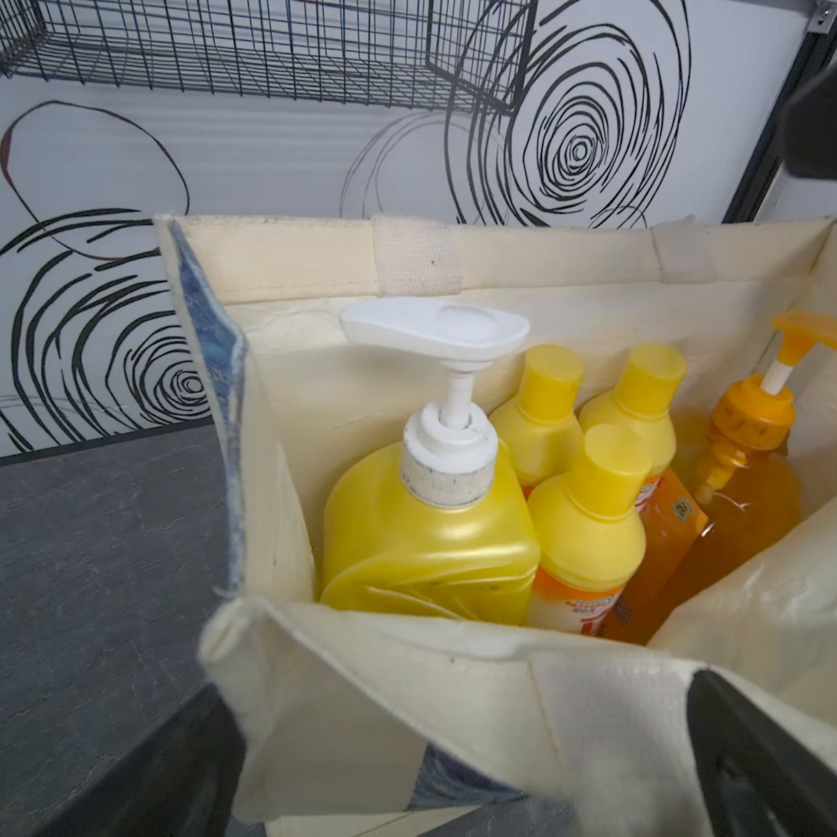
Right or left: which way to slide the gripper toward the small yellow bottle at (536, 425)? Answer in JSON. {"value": "right"}
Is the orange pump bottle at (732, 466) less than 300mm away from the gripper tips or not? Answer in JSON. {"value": true}
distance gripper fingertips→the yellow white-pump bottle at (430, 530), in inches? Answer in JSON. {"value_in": 3.0}
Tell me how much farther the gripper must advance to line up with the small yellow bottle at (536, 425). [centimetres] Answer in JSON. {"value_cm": 13.8}
